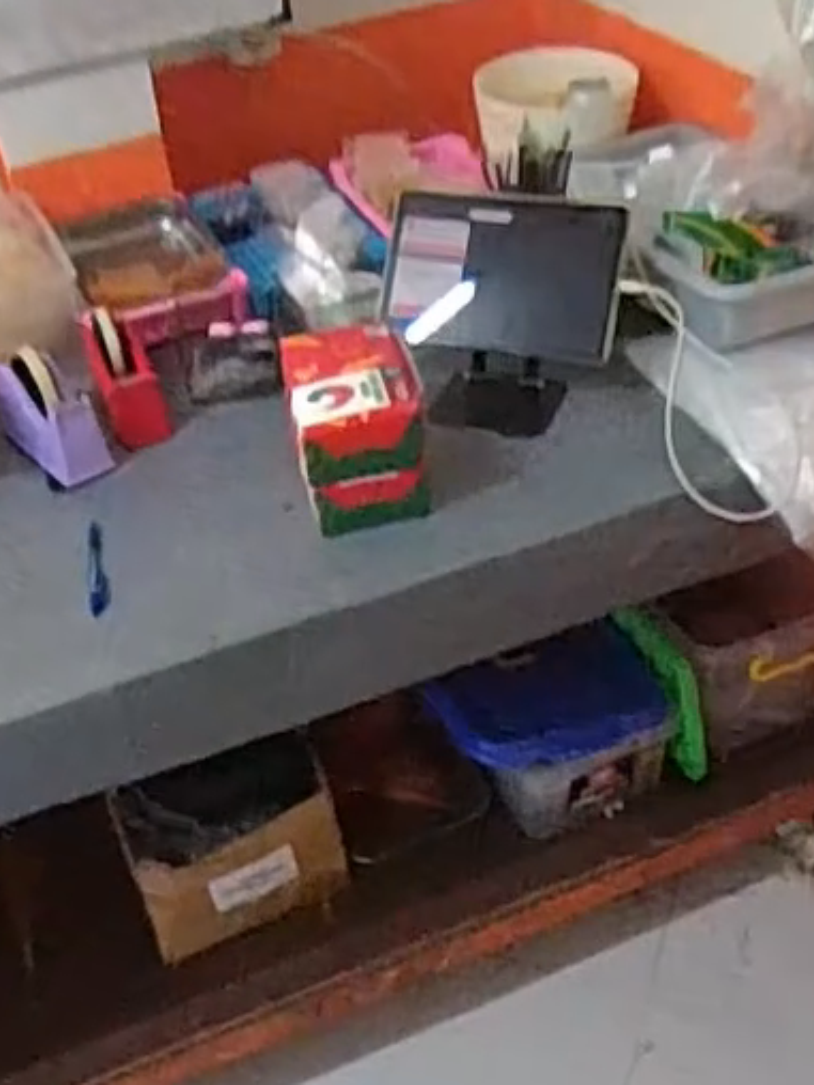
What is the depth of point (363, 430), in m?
1.136
